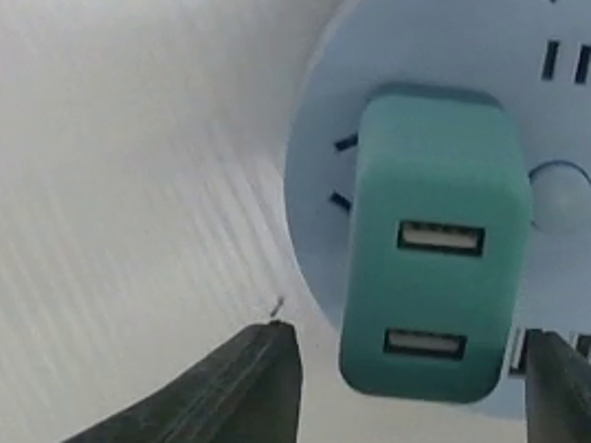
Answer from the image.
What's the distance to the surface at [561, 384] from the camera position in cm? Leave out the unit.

10.6

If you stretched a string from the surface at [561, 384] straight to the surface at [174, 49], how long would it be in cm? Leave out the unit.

11.9

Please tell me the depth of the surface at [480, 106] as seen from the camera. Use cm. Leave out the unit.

15.2

